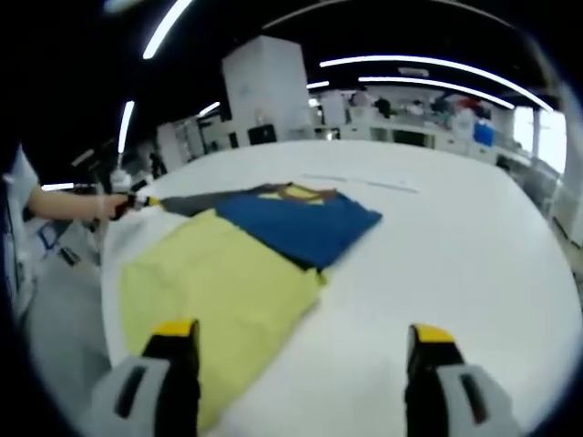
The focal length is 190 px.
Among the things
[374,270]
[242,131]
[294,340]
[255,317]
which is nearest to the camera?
[294,340]

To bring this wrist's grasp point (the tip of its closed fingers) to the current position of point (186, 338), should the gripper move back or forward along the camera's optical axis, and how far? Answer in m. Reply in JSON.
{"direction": "back", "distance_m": 0.056}

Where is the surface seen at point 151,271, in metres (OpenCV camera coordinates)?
(-0.257, 0.065, 0.253)

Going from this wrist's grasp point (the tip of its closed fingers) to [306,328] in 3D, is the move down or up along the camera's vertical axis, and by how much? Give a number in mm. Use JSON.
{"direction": "down", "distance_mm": 30}

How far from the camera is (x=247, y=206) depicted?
1.226 feet

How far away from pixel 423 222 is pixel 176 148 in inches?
248.45

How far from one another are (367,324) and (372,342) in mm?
19

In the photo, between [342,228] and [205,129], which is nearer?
[342,228]

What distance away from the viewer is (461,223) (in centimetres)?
23.7

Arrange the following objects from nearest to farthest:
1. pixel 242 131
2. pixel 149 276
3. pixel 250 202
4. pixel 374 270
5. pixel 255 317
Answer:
pixel 255 317 < pixel 374 270 < pixel 149 276 < pixel 250 202 < pixel 242 131

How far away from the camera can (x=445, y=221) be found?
250mm

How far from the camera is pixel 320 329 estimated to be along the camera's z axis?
6.13 inches

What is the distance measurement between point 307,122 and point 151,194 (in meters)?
2.269

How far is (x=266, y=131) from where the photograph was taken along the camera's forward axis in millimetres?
2429

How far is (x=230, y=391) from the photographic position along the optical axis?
10.9cm

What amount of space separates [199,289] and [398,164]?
599 mm

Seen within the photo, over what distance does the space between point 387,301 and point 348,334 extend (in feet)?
0.170

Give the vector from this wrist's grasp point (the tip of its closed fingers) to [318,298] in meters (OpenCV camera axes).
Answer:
(0.007, 0.008, 0.055)

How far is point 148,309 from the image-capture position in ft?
0.609

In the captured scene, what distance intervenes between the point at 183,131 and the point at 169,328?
253.62 inches

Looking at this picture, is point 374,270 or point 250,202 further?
point 250,202

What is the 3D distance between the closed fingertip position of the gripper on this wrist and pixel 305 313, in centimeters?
5.0

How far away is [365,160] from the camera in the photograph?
56.8 centimetres

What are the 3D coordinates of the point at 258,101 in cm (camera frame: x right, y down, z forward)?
(-64.4, -204.9, 236.6)

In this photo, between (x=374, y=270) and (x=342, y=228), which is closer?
(x=374, y=270)

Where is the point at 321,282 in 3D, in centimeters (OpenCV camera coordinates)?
(2.2, 5.2, 19.9)

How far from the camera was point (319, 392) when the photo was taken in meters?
0.107
